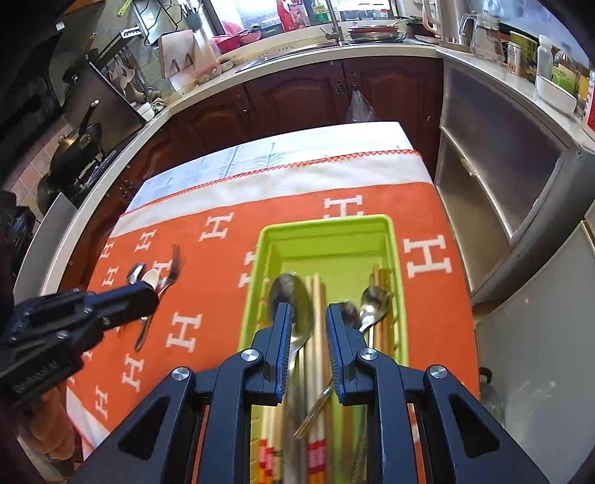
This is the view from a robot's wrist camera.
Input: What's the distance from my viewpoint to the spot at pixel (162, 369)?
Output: 20.0 cm
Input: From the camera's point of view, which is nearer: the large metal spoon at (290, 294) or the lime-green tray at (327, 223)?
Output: the large metal spoon
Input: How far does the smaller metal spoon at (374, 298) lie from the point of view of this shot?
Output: 17.4 cm
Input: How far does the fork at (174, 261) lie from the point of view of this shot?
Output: 29.1 cm
